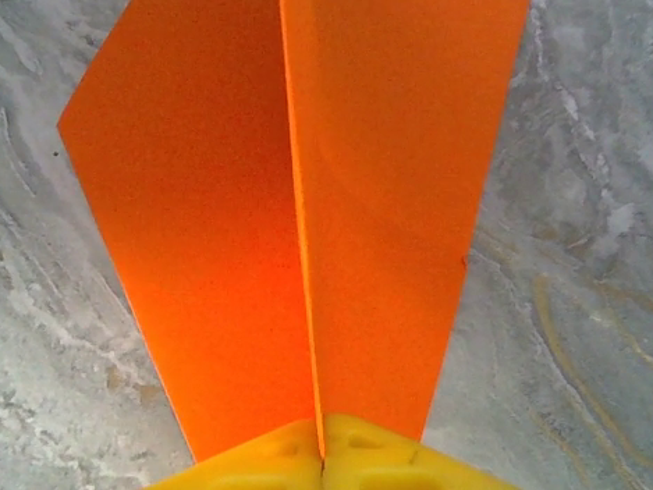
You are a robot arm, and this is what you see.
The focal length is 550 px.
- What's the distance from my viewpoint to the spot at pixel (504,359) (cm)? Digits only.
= 11.7
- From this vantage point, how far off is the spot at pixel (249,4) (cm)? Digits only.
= 13.4
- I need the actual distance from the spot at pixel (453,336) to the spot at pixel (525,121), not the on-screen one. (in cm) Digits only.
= 5.8
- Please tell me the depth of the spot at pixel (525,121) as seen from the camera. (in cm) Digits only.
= 13.6
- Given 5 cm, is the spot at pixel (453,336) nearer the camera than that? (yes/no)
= No.
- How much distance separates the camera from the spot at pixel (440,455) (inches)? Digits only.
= 3.0
